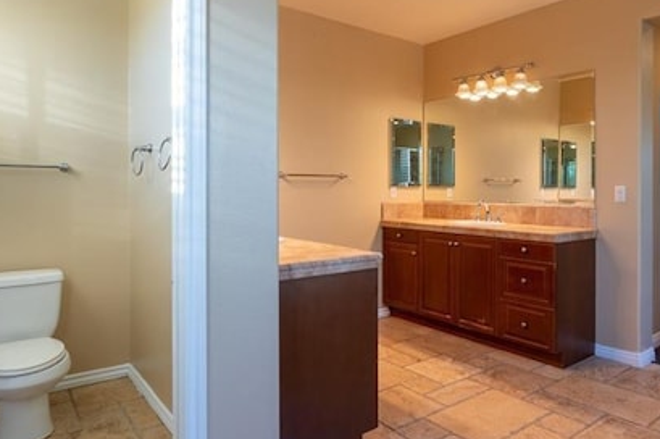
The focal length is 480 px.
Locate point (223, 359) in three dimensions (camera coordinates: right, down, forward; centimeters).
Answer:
(-35, 47, 171)

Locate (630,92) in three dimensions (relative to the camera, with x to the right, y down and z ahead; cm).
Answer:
(208, -87, 307)

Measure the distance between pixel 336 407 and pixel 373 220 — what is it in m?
2.56

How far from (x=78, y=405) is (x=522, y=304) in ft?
9.24

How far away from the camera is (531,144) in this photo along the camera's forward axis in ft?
13.0

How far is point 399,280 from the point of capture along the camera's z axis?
173 inches

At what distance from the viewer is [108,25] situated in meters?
3.12

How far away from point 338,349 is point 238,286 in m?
0.60

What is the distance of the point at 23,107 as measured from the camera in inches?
115

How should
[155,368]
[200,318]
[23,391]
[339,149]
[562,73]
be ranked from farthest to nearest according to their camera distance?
[339,149] > [562,73] > [155,368] > [23,391] > [200,318]

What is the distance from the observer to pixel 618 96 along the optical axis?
123 inches

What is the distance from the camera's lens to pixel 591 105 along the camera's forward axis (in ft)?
11.0

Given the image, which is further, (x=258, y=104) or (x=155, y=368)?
(x=155, y=368)

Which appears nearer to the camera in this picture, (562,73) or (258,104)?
(258,104)

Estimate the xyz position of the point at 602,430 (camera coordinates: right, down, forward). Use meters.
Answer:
(1.39, 1.06, 2.36)

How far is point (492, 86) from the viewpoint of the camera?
4.01 m

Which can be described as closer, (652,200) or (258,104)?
(258,104)

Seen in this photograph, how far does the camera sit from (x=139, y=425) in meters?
2.67

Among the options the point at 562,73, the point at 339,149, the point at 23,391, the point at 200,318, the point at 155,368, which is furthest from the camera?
the point at 339,149

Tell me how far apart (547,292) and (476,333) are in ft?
2.59

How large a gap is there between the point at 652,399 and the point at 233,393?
243 centimetres

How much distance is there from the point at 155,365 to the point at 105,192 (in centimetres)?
113

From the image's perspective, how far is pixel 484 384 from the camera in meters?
2.97
